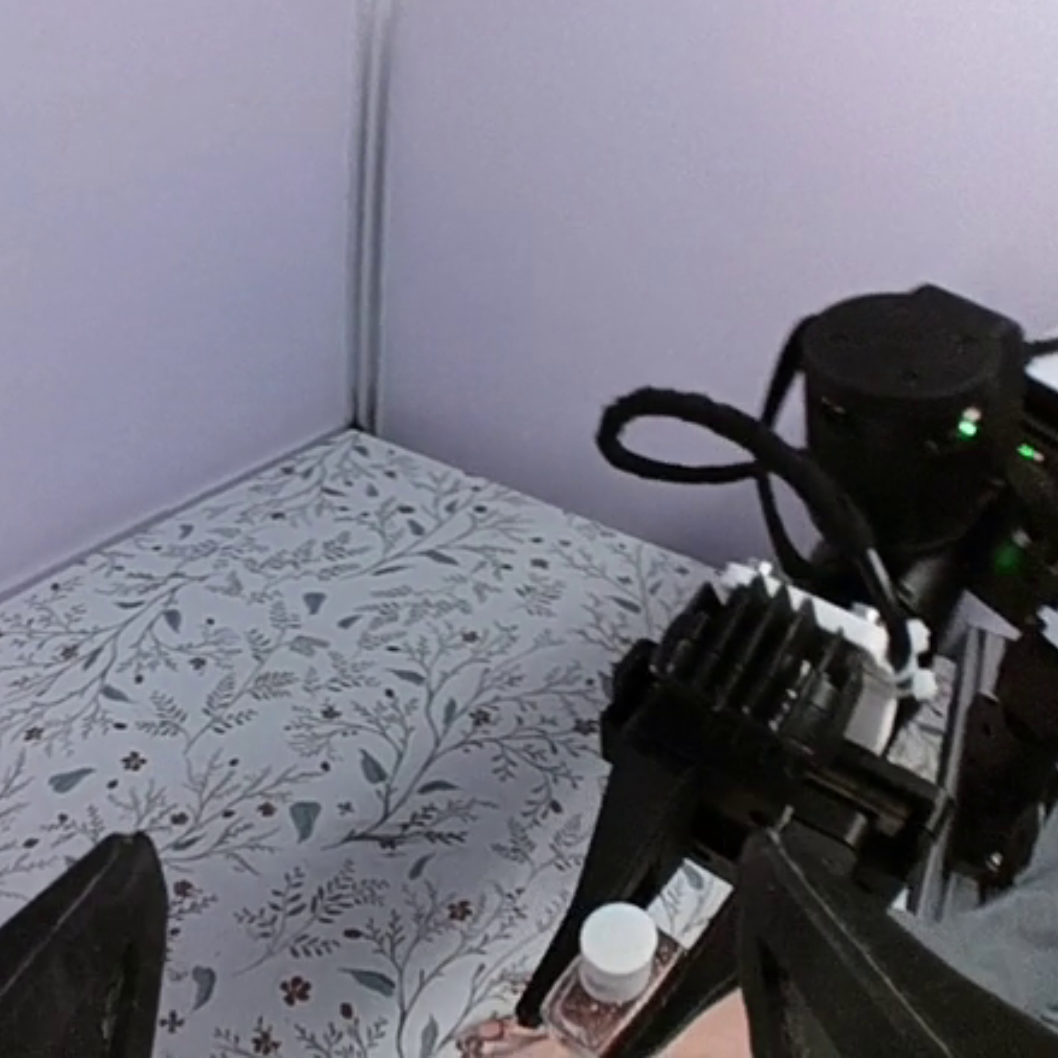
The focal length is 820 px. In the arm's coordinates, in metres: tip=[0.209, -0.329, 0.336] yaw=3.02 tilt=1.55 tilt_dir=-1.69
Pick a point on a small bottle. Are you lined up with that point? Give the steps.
Small bottle: pixel (625, 960)
Going straight down, the gripper lands: below the picture
Error right in the picture: about 0.042 m
Error up in the picture: about 0.024 m
Picture right, in the arm's axes = (cos(yaw), sin(yaw)) = (cos(3.02), sin(3.02)) = (-0.993, 0.121)
Picture up, in the arm's axes = (-sin(yaw), cos(yaw)) = (-0.121, -0.993)
Move = error right * picture right + error up * picture up = 0.042 * (-0.993, 0.121) + 0.024 * (-0.121, -0.993) = (-0.045, -0.019) m
Goal = tip + move = (0.209, -0.329) + (-0.045, -0.019) = (0.164, -0.348) m
Distance to move = sqrt((-0.045)^2 + (-0.019)^2) = 0.049 m
Lined up (within 0.02 m)? 0.049 >= 0.02, so no
